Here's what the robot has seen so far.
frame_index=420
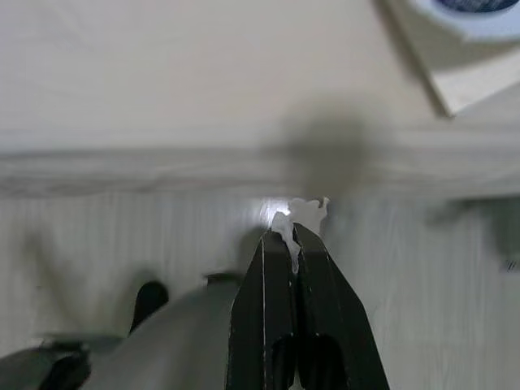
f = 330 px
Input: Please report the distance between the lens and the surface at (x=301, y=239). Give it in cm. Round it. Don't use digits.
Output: nine centimetres
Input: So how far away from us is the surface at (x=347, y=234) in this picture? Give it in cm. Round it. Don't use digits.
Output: sixty-eight centimetres
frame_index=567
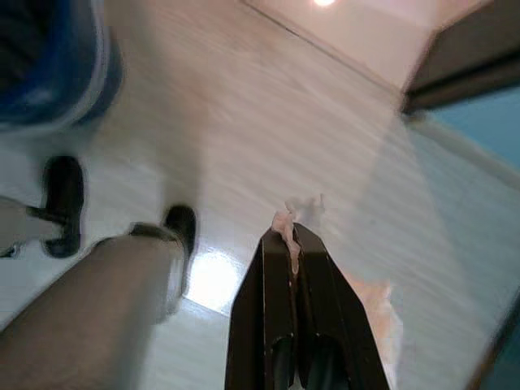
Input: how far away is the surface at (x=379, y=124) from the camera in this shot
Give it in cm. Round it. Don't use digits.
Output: sixty-four centimetres
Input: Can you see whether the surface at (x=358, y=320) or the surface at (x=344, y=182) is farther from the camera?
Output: the surface at (x=344, y=182)
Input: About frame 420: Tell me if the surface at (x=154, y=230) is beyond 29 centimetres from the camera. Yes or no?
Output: yes
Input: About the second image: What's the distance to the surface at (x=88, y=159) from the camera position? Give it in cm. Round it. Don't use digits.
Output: fifty-eight centimetres
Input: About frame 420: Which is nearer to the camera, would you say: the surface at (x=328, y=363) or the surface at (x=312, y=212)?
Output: the surface at (x=328, y=363)
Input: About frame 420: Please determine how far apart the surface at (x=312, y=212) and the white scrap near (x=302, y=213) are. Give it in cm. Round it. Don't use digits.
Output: one centimetre
